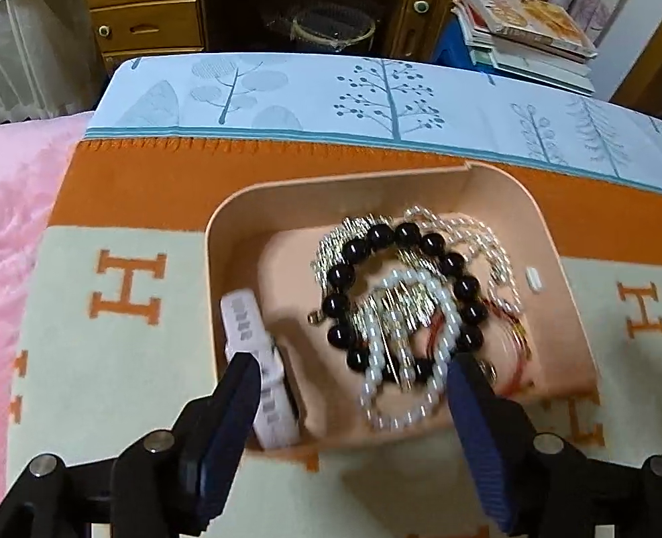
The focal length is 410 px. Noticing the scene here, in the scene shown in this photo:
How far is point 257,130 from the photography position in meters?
0.28

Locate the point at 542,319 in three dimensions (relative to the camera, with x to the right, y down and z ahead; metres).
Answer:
(0.119, 0.029, 0.210)

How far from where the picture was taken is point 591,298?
0.24 meters

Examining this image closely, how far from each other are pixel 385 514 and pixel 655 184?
0.37m

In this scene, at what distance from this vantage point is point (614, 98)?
746mm

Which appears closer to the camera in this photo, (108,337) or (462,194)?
(108,337)

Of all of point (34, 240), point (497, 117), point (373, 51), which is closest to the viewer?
point (497, 117)

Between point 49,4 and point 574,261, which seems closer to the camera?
point 574,261

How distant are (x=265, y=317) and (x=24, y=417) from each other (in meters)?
0.16

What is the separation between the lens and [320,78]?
31.2 cm

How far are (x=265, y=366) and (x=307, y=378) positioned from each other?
5.9 centimetres

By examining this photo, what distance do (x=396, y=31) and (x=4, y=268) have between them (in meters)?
0.97

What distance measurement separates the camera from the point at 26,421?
0.18 m

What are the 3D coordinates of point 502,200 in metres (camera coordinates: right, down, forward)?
(0.101, -0.041, 0.228)

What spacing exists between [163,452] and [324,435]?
13.4 centimetres

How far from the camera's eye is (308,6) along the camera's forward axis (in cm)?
106.9

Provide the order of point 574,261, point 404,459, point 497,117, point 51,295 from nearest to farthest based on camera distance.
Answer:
point 404,459 → point 51,295 → point 574,261 → point 497,117

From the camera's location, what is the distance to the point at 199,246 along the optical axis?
0.772 ft

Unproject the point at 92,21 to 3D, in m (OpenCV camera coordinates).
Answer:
(-0.661, -0.665, 0.837)

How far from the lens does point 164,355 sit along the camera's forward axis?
207 mm

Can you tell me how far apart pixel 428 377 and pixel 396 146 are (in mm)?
167

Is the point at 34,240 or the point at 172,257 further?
the point at 34,240

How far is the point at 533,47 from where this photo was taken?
24.20 inches
